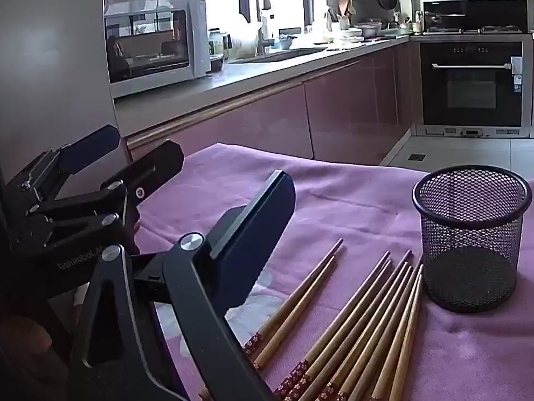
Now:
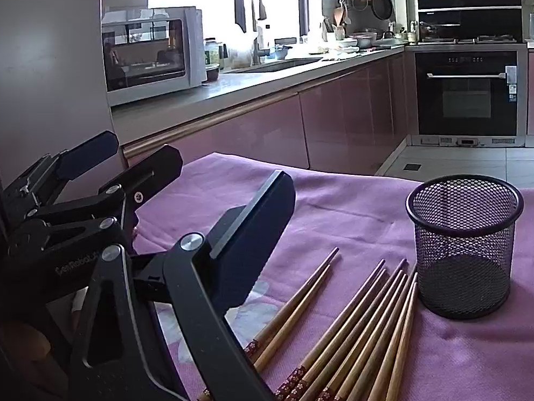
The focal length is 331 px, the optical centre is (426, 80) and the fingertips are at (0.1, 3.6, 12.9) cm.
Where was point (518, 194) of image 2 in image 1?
[525, 185]
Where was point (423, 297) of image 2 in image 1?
[429, 290]
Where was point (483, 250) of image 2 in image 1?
[490, 242]
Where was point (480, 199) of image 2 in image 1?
[488, 190]
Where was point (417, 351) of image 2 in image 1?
[423, 345]
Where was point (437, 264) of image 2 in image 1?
[443, 256]
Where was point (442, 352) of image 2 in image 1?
[448, 345]
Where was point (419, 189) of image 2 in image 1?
[425, 180]
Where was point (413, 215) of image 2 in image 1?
[419, 205]
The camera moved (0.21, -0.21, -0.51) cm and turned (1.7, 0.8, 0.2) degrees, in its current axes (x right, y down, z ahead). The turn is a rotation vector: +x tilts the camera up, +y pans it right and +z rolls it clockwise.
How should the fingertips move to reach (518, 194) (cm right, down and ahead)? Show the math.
In image 1: (525, 185)
Lens distortion: small
With the camera's turn undone = (525, 185) rotated by (-1.7, -0.8, -0.2) degrees = (521, 195)
Parallax in x = 521 - 518 = 3 px, too small to triangulate
Depth ≈ 23.4 cm
Right of the camera ≈ 6.9 cm
Down from the camera ≈ 8.6 cm
From the fingertips = (right, down, depth) - fingertips = (6.9, 8.6, 23.4) - (0.1, 3.6, 12.9) = (6.8, 5.0, 10.5) cm
Between the fingers? no
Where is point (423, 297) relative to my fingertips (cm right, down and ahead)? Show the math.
In image 1: (429, 290)
Lens distortion: too large to triangulate
Depth ≈ 22.5 cm
Right of the camera ≈ -0.3 cm
Down from the camera ≈ 17.4 cm
From the fingertips = (right, down, depth) - fingertips = (-0.3, 17.4, 22.5) - (0.1, 3.6, 12.9) = (-0.4, 13.8, 9.6) cm
Between the fingers? no
